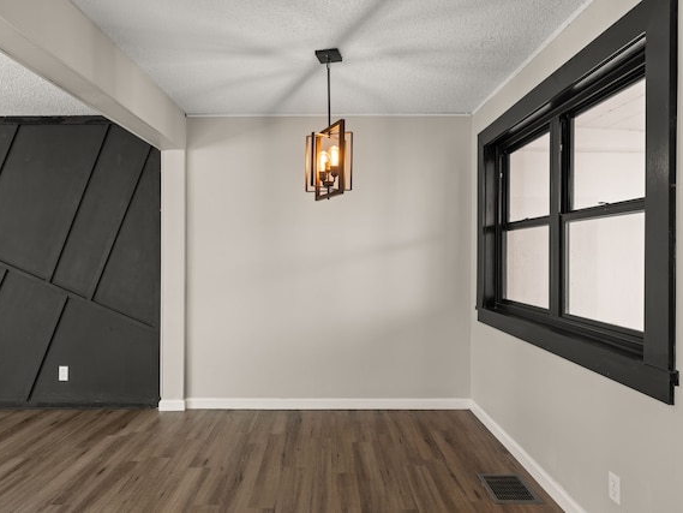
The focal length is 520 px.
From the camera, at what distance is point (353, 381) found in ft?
15.2

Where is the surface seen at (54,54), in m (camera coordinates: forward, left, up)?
(2.44, 1.36, 0.96)

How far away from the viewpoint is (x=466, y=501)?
2887mm

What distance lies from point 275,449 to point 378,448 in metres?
0.72

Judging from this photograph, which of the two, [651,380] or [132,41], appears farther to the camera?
[132,41]

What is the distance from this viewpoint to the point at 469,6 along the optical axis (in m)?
2.67

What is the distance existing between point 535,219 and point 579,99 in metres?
0.87

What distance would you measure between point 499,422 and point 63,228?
400cm

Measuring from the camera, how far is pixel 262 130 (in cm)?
463

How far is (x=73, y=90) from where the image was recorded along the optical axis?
2.99 metres

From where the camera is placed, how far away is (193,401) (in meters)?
4.60

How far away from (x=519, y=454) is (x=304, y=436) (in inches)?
59.9

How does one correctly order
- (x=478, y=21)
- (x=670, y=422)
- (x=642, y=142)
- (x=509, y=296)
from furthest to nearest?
(x=509, y=296) → (x=478, y=21) → (x=642, y=142) → (x=670, y=422)

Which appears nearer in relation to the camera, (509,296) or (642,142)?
(642,142)

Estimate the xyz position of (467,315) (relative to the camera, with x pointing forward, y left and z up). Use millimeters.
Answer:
(4652, -1121, -524)

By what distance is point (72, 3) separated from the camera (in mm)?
2579

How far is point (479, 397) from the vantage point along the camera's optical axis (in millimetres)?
4411

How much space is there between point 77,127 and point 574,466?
15.2 ft

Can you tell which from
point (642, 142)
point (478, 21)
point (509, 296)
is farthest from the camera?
point (509, 296)

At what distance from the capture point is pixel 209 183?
4.60m

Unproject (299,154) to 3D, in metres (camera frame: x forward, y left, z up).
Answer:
(4.64, 0.38, 0.91)

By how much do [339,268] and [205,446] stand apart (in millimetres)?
1821

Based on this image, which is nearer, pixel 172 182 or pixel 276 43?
pixel 276 43
